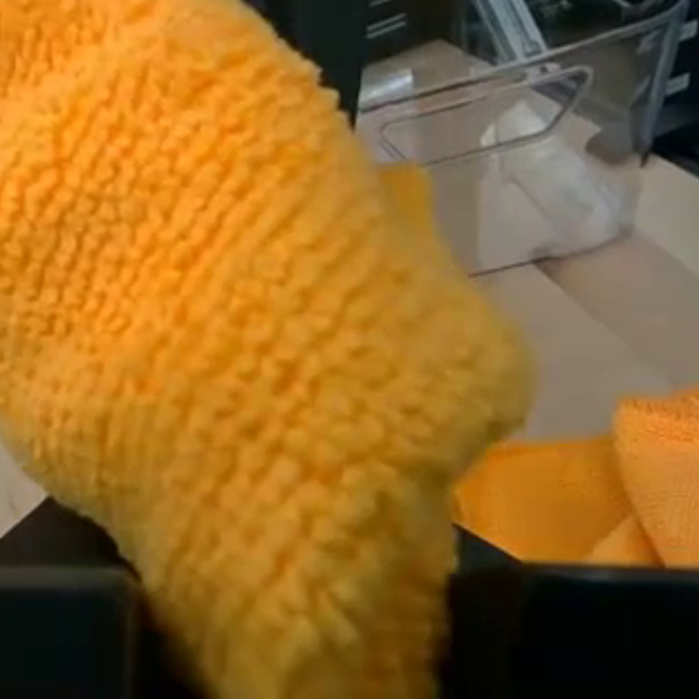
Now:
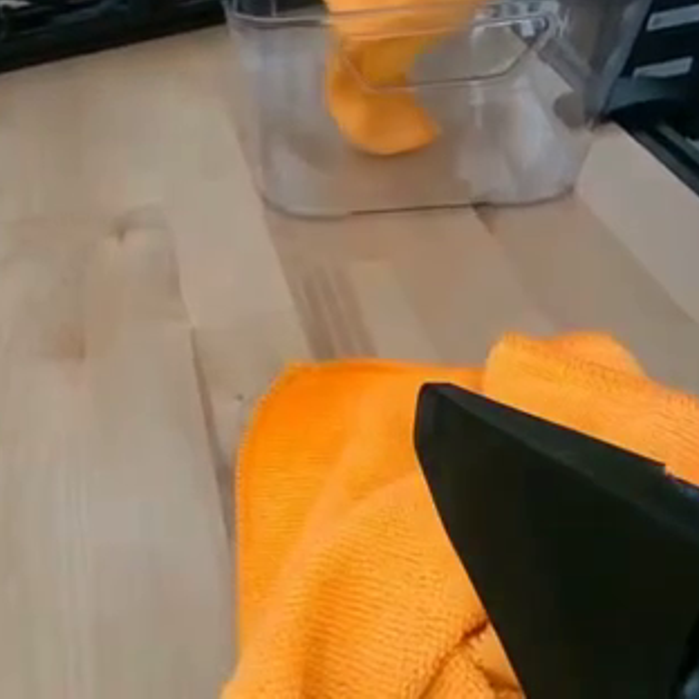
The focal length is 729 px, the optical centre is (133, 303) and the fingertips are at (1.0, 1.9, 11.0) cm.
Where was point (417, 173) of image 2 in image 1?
[468, 243]
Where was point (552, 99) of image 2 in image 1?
[583, 144]
